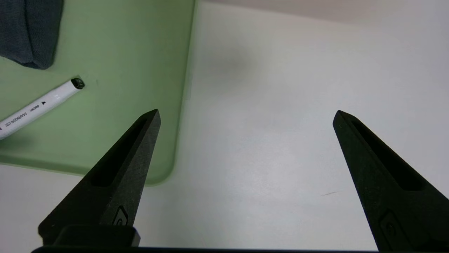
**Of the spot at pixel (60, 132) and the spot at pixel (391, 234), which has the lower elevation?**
the spot at pixel (60, 132)

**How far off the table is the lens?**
approximately 28.0 centimetres

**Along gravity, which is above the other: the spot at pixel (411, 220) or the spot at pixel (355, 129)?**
the spot at pixel (411, 220)

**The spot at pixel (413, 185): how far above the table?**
approximately 20.7 centimetres

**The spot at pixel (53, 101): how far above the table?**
approximately 1.7 centimetres

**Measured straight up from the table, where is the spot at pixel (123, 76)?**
approximately 0.0 centimetres

